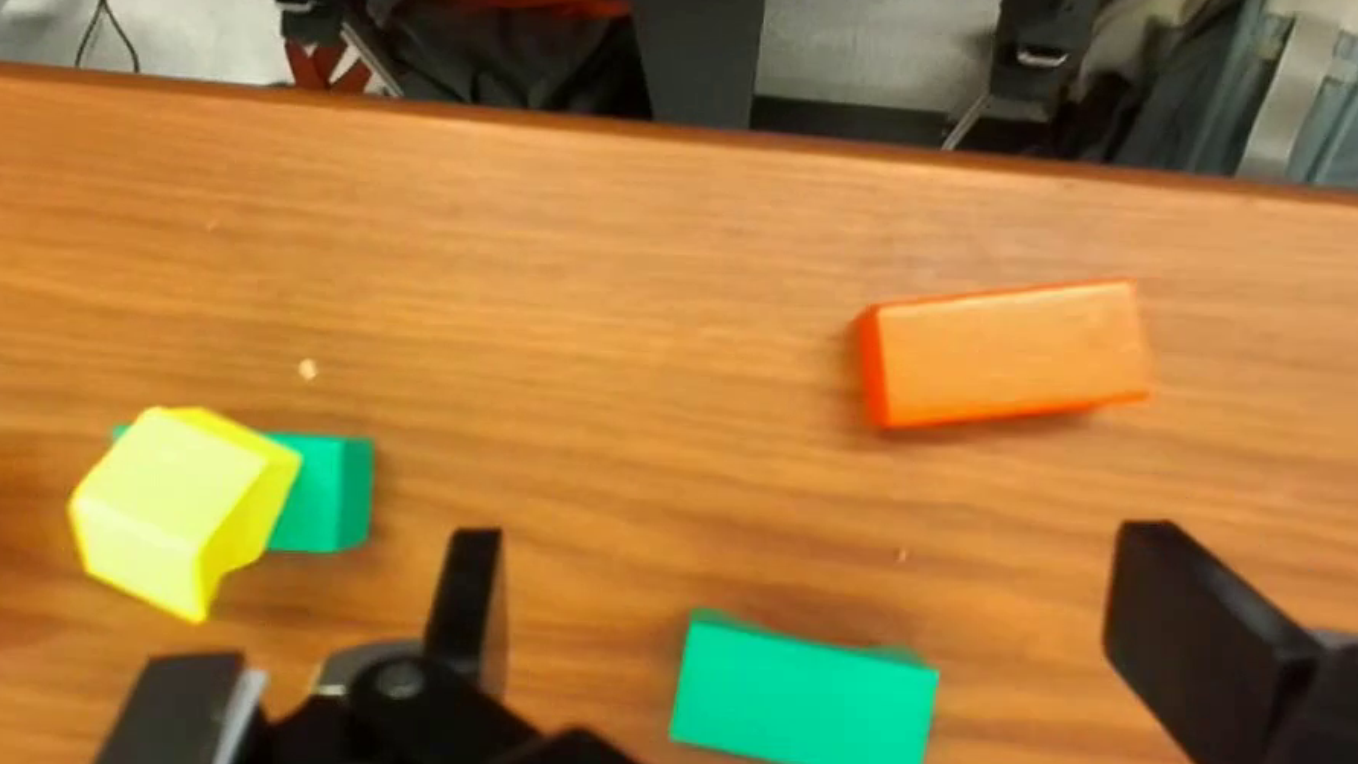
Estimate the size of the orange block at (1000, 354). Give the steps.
Actual span ≈ 6.9 cm
Edge pixels: (864, 368), (1144, 340)
Apparent span = √((1144 - 864)² + (368 - 340)²) = 281 px
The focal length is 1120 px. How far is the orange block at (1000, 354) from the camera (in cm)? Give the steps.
Depth = focal length · actual span / apparent span = 1120 · 6.9 / 281 = 27.5 cm
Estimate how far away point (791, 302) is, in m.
0.302
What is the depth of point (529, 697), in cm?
31.1
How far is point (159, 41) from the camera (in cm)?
112.2
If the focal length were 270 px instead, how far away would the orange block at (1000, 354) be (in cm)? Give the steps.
Depth = focal length · actual span / apparent span = 270 · 6.9 / 281 = 6.6 cm
